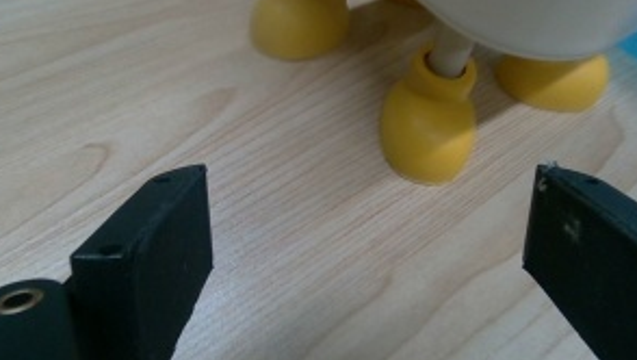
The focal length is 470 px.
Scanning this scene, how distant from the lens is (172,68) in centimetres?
18.7

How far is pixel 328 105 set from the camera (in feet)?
0.606

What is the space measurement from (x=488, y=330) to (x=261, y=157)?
93 mm

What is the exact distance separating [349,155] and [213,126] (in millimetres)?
51

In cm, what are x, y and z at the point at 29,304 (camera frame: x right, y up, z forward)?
(-3.8, -1.6, 6.2)

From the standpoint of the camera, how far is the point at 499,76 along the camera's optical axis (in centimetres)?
20.0

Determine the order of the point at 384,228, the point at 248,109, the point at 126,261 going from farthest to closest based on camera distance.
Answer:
the point at 248,109
the point at 384,228
the point at 126,261

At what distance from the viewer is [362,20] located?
0.714 feet

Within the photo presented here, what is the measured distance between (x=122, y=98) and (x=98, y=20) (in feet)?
0.157

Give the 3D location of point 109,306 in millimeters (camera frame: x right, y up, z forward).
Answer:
(-29, -17, 65)

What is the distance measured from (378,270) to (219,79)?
9.7 centimetres

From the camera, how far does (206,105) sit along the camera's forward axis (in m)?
0.178

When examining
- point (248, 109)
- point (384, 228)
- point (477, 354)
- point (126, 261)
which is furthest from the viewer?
point (248, 109)

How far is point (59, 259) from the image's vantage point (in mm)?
139

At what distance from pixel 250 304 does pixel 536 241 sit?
0.081 metres

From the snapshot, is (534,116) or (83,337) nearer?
(83,337)

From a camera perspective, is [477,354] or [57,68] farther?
[57,68]

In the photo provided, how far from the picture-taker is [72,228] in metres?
0.144

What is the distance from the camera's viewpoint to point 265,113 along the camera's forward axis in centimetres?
17.9

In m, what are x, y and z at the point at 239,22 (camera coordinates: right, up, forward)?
(-0.035, 0.070, 0.207)

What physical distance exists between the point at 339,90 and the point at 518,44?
9.3 cm

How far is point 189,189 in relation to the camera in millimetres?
83

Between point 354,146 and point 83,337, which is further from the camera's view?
point 354,146
